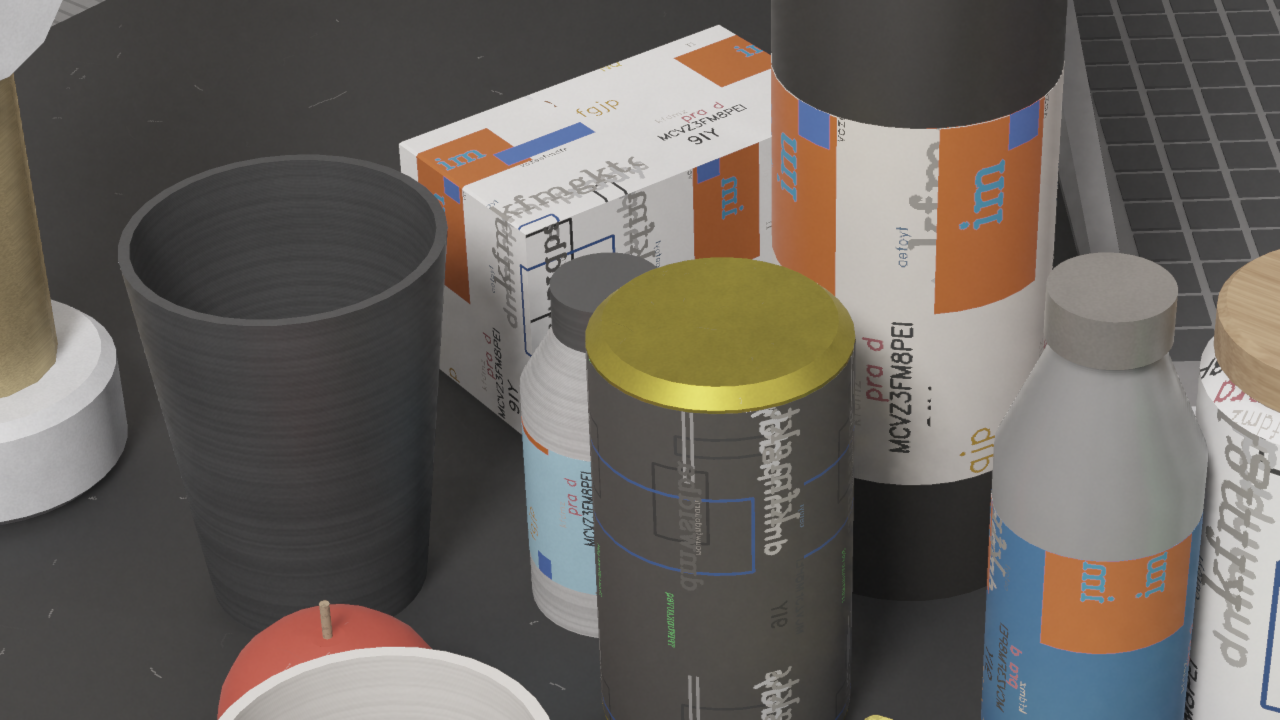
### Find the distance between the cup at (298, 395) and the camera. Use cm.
About 76.2 centimetres.

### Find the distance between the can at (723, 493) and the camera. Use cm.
About 71.3 centimetres.

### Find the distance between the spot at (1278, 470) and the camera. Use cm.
About 69.3 centimetres.

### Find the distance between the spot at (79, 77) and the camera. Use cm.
About 109.7 centimetres.

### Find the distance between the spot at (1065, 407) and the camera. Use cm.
About 68.6 centimetres.

